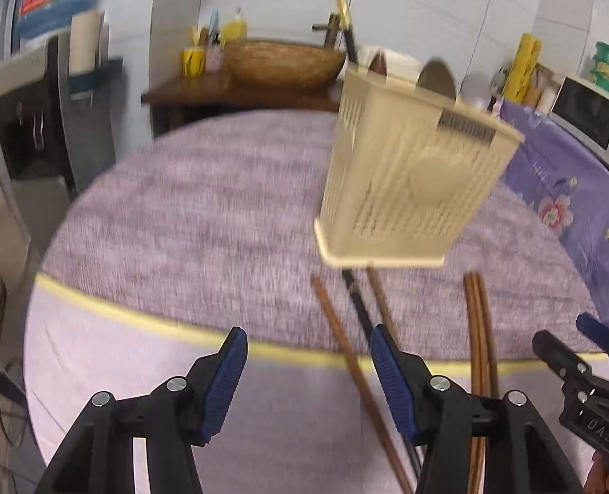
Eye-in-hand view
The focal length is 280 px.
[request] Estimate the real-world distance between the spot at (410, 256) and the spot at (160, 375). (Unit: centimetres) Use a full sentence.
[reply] The straight-line distance between the spot at (410, 256) and the spot at (160, 375) is 22.8 centimetres.
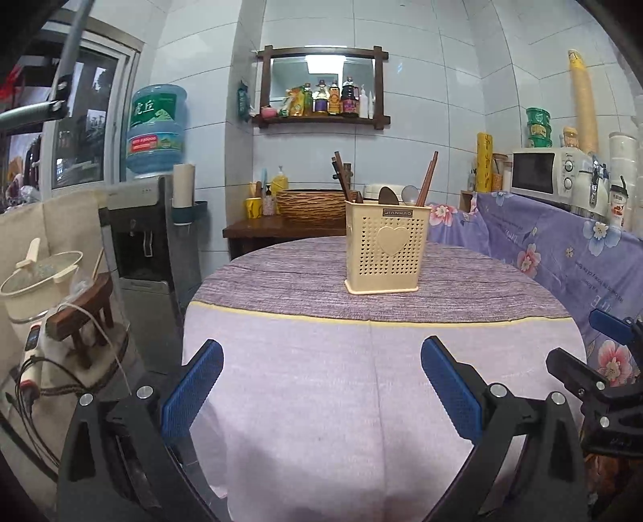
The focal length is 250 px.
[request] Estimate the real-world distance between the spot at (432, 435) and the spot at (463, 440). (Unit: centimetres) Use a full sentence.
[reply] The straight-line distance between the spot at (432, 435) and the spot at (463, 440) is 3.0 centimetres.
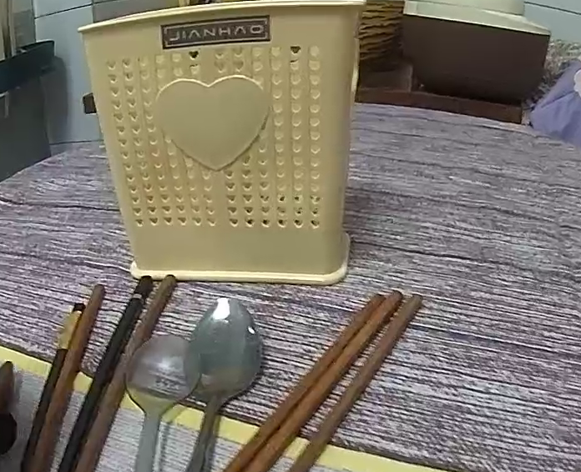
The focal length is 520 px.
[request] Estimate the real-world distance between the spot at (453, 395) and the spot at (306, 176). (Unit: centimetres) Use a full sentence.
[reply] The straight-line distance between the spot at (453, 395) and the spot at (306, 176) is 13.0 centimetres.
